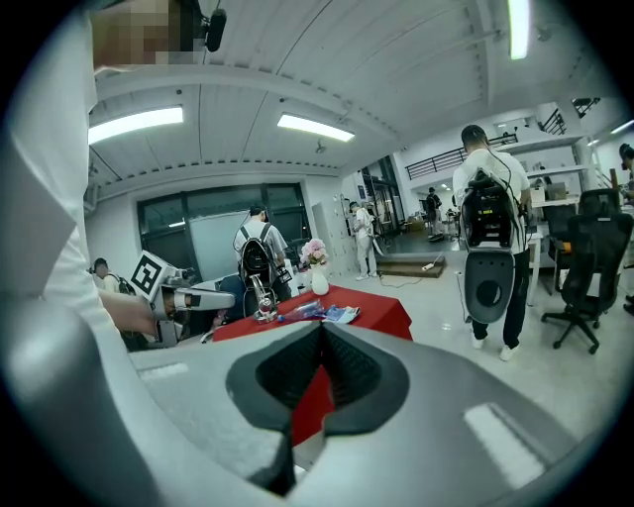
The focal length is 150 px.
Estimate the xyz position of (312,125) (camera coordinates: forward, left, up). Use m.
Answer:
(1.585, 0.096, 1.581)

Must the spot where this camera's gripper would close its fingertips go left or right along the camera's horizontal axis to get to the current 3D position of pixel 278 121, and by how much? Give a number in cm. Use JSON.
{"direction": "left", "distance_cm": 46.9}

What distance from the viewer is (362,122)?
188.8 centimetres

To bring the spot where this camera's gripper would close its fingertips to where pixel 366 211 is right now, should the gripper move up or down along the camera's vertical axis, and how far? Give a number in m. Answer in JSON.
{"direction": "up", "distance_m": 0.800}

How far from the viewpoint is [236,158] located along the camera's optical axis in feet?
7.903

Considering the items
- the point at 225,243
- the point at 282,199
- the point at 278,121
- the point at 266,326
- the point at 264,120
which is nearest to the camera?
the point at 266,326

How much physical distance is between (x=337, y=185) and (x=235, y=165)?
2.720m

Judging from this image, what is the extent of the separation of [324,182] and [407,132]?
2388mm

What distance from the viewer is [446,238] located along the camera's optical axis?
11.289 feet

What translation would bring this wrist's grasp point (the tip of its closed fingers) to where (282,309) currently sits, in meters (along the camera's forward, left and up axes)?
(0.745, 0.218, -0.313)

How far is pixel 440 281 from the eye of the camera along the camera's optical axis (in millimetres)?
2025

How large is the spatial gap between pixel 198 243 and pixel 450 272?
4.815 metres

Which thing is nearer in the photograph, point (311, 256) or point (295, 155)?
point (311, 256)

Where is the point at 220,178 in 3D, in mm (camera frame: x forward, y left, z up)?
(2499, 1989, 1405)

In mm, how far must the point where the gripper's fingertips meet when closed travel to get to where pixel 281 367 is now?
47

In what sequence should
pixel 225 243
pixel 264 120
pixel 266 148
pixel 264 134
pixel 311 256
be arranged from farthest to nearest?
pixel 225 243, pixel 266 148, pixel 264 134, pixel 264 120, pixel 311 256

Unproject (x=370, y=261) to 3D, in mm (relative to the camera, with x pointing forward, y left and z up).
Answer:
(3058, -1078, -274)

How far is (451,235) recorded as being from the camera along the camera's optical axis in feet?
11.036

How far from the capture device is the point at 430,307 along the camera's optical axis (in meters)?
1.552

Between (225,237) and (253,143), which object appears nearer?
(253,143)

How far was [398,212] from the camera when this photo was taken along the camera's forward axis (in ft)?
16.900

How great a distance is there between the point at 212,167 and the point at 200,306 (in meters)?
3.252

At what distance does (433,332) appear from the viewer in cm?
117.1

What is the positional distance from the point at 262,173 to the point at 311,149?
3.870 feet

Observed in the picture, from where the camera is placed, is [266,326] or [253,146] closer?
[266,326]

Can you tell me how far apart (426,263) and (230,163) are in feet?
14.359

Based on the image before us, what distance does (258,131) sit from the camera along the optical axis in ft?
6.110
